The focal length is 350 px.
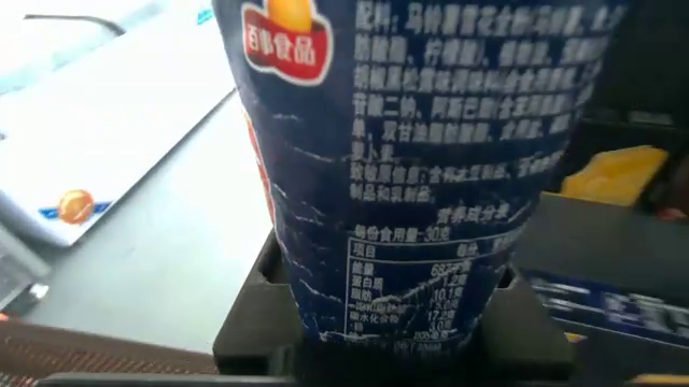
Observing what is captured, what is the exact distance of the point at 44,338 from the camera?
380 millimetres
